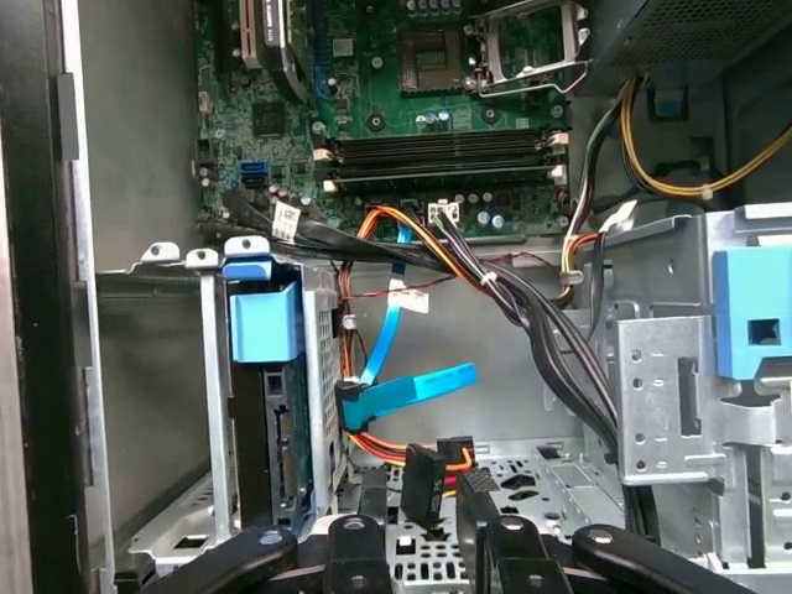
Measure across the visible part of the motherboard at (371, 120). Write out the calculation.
Actual size ≈ 24.3 cm
Endpoints: (199, 120), (567, 120)
Size in pixels = 567 − 199 = 368 px
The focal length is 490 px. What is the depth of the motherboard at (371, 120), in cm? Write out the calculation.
Depth = focal length × actual size / size in pixels = 490 × 24.3 / 368 = 32.4 cm
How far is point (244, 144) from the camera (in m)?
0.327
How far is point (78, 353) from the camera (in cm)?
17.8
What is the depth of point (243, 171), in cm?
31.9
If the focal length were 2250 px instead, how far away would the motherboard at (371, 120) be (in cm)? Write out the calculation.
Depth = focal length × actual size / size in pixels = 2250 × 24.3 / 368 = 148.6 cm
